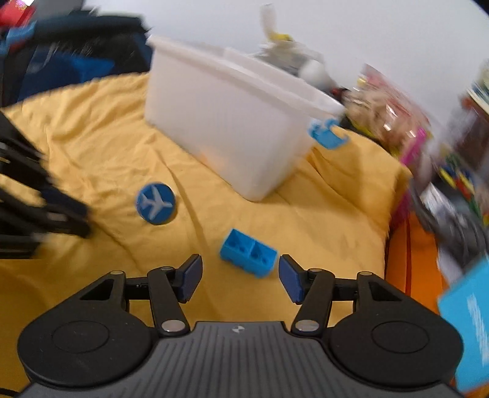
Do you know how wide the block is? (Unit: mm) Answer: 30
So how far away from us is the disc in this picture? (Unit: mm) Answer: 208
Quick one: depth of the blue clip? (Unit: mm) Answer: 226
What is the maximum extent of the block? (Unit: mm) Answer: 50
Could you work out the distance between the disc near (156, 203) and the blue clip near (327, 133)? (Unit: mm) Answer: 191
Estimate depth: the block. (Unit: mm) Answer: 202
